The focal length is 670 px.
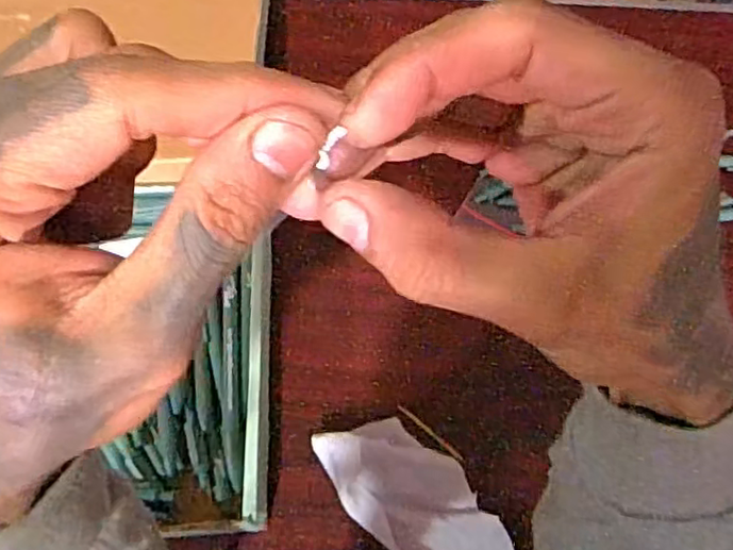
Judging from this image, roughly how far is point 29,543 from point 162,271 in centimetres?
11.0

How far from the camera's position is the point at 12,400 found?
6.38 inches

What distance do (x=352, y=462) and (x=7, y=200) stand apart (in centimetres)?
32.0

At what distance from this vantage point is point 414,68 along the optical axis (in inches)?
6.10

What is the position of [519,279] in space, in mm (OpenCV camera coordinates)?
(38, 1, 161)

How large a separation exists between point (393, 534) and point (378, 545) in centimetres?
1.3

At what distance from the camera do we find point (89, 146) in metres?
0.142

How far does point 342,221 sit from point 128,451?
13.24 inches

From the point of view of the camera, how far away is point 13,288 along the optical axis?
150 mm

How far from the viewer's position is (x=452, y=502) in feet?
1.429

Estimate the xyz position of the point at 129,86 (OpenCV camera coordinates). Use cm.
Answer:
(-4.8, -3.8, 14.0)

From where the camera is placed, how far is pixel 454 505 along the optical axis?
435 millimetres

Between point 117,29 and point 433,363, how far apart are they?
1.444 ft

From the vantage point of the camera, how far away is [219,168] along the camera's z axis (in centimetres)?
15.1

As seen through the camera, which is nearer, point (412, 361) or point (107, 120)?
point (107, 120)

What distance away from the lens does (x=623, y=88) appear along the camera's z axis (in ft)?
0.499

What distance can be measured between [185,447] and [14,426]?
0.289m

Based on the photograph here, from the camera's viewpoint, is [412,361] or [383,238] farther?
[412,361]

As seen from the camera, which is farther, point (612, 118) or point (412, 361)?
point (412, 361)

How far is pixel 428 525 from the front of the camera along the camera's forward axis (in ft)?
1.420

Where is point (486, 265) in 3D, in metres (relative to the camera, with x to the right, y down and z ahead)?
(0.029, -0.002, 0.160)
